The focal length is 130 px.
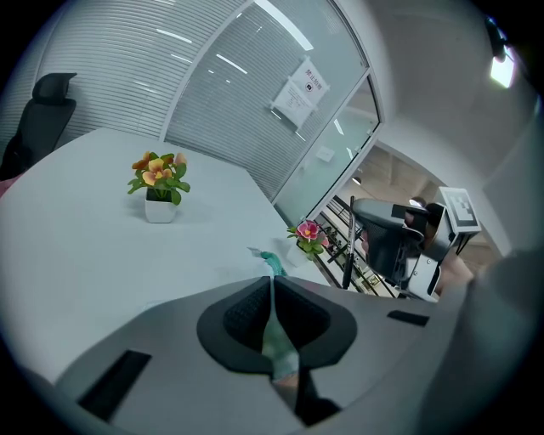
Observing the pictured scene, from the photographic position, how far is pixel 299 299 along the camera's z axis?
0.070 m

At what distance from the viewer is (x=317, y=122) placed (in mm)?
967

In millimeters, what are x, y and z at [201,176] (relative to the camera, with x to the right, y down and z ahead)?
(-298, -168, 504)

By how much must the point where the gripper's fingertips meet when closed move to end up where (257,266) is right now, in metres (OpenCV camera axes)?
(-0.041, 0.079, 0.205)

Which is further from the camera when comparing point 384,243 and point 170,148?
point 170,148

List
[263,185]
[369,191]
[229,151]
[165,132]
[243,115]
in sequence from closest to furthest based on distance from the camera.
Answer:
[165,132] → [243,115] → [229,151] → [263,185] → [369,191]

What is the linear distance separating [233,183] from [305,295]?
2.057 ft

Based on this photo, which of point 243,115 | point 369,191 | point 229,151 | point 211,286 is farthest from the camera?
point 369,191

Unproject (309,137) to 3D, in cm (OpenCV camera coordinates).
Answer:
(35.9, -71.8, 105.1)

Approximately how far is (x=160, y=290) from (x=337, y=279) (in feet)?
7.454

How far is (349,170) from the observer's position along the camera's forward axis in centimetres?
169.5

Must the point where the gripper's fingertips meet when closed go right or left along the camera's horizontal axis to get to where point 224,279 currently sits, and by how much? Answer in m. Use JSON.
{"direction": "left", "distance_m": 0.102}

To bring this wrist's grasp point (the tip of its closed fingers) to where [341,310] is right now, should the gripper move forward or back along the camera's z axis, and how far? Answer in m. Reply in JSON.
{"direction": "back", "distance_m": 0.061}

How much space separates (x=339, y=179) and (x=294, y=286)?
207.8 cm

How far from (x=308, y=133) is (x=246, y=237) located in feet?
3.642

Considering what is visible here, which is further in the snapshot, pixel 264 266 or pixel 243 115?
pixel 243 115

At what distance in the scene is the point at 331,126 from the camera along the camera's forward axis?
1034 millimetres

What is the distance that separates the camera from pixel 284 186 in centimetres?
132.3

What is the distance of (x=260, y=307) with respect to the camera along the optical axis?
0.081 m

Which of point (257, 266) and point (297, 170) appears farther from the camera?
point (297, 170)

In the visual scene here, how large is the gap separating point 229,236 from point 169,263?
0.545 feet

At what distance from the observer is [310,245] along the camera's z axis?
339mm

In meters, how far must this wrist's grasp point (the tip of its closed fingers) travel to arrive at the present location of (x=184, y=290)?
0.185

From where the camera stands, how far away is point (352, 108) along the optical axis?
5.092ft

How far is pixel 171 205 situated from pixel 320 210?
81.91 inches

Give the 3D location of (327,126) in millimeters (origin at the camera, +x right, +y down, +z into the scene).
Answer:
(542, -850, 1023)

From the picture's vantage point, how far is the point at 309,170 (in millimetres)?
2126
